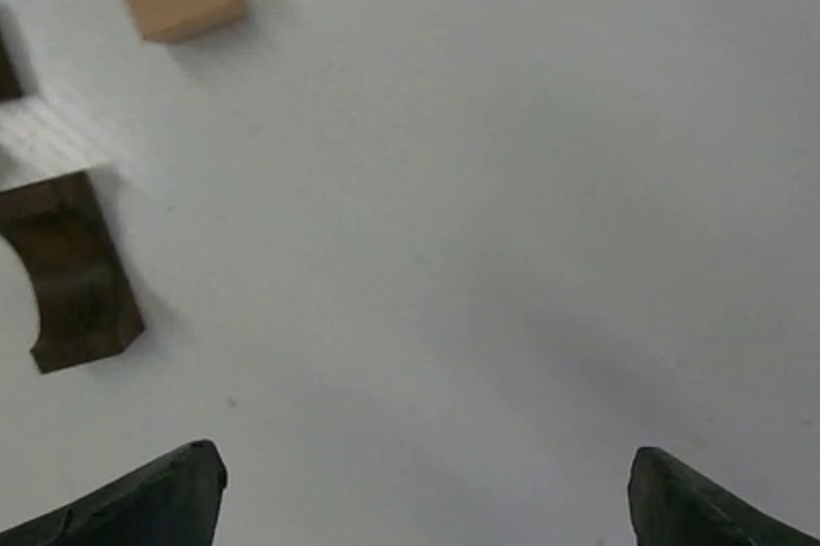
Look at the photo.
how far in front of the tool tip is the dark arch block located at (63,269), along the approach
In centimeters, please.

Looks like 11.2 centimeters.

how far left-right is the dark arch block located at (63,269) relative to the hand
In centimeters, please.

Looks like 12.6 centimeters to the left.

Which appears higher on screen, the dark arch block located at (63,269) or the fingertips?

In the image, the dark arch block located at (63,269) appears higher than the fingertips.

